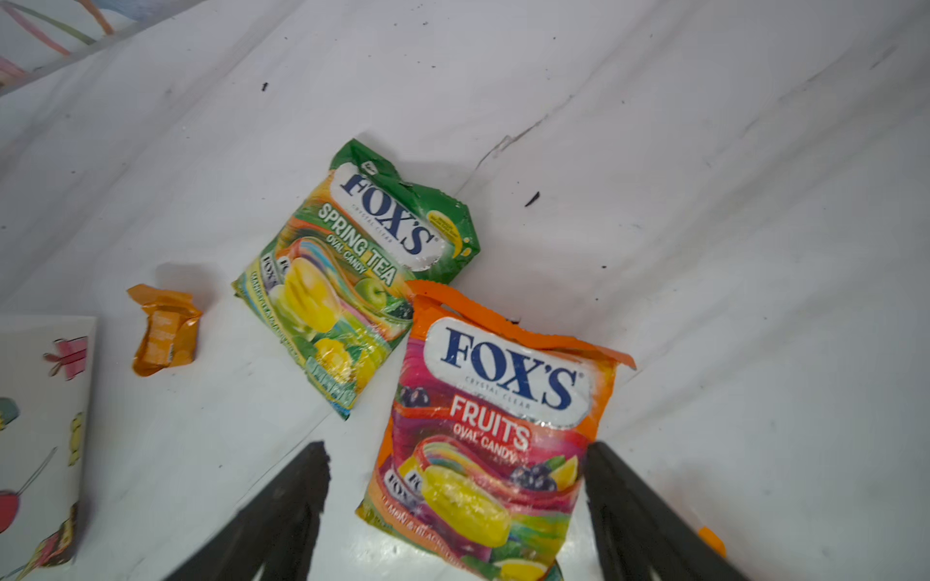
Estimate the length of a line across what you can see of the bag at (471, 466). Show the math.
Real size ≈ 13.5 cm
Opposite edges: (440, 556), (521, 328)
Size in the image = sqrt((521 - 440)^2 + (556 - 328)^2) = 242 px
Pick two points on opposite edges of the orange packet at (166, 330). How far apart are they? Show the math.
Real size ≈ 5.8 cm
Opposite edges: (163, 289), (169, 366)
Size in the image = sqrt((169 - 163)^2 + (366 - 289)^2) = 77 px
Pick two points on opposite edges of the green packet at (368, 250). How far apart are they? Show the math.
Real size ≈ 14.4 cm
Opposite edges: (289, 351), (420, 185)
Size in the image = sqrt((420 - 289)^2 + (351 - 185)^2) = 211 px
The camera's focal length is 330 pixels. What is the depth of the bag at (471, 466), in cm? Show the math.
Distance from the camera = focal length * real size / size in the image = 330 * 13.5 / 242 = 18.4 cm
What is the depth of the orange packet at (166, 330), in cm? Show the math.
Distance from the camera = focal length * real size / size in the image = 330 * 5.8 / 77 = 24.9 cm
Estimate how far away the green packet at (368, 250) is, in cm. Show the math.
Distance from the camera = focal length * real size / size in the image = 330 * 14.4 / 211 = 22.5 cm
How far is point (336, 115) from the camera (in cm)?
26.9
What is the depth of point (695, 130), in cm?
20.6
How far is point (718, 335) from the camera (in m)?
0.19
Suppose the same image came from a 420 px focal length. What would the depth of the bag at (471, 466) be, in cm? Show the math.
Distance from the camera = focal length * real size / size in the image = 420 * 13.5 / 242 = 23.4 cm
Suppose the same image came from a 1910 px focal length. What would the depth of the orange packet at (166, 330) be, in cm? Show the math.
Distance from the camera = focal length * real size / size in the image = 1910 * 5.8 / 77 = 143.9 cm
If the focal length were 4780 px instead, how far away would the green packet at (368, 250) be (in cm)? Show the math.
Distance from the camera = focal length * real size / size in the image = 4780 * 14.4 / 211 = 326.2 cm
